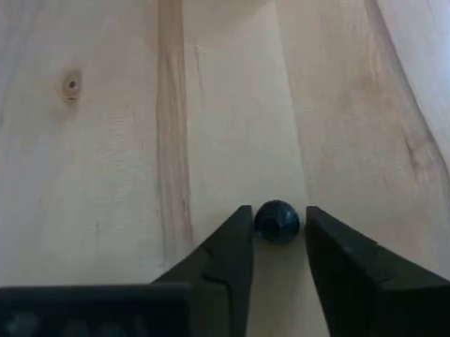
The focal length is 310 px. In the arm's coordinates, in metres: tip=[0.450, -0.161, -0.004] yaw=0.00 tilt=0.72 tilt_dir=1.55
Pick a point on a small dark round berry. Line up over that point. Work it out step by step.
Small dark round berry: pixel (276, 218)
Where the gripper would land: (286, 219)
Offset right in the image ≈ -0.004 m
Offset up in the image ≈ 0.000 m
Image right, in the arm's axes = (cos(yaw), sin(yaw)) = (cos(0.00), sin(0.00)) = (1.000, 0.000)
Image up, in the arm's axes = (-sin(yaw), cos(yaw)) = (0.000, 1.000)
Move = offset right × image right + offset up × image up = -0.004 × (1.000, 0.000) + 0.000 × (0.000, 1.000) = (-0.004, 0.000) m
New position = tip + move = (0.450, -0.161) + (-0.004, 0.000) = (0.446, -0.161) m
Distance to move = √((-0.004)² + 0.000²) = 0.004 m
Already lined up (within 0.02 m)? 0.004 < 0.02, so yes
